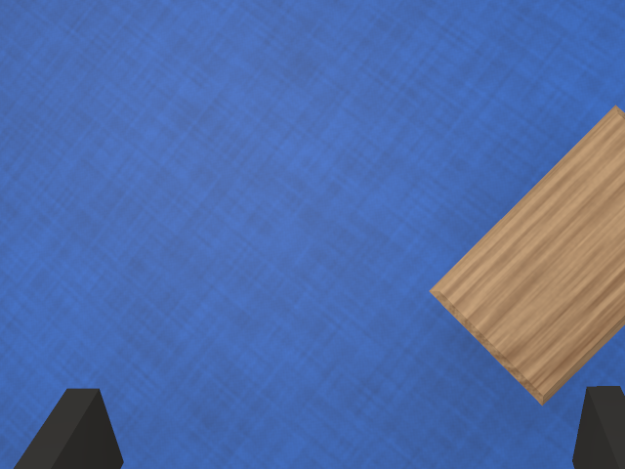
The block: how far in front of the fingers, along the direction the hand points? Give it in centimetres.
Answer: 1.2 cm
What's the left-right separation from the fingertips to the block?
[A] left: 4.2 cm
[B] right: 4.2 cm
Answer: [B]
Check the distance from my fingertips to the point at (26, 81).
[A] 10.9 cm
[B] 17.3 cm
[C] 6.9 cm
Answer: [A]
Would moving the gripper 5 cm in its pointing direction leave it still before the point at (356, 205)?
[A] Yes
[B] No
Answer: [B]
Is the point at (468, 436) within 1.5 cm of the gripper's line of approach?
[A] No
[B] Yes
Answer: [A]
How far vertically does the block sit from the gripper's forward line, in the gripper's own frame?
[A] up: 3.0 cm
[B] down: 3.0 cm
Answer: [A]
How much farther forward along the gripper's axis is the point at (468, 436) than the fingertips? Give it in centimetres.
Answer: 0.7 cm
